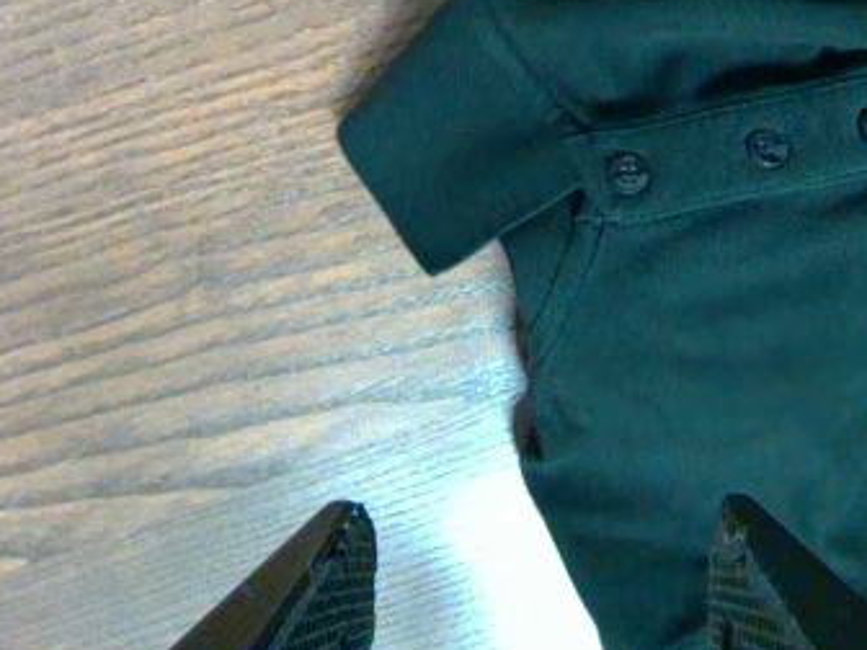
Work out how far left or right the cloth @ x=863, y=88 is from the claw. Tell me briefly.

It's 103 mm right.

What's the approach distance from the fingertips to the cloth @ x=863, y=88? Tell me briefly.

The cloth @ x=863, y=88: 177 mm.

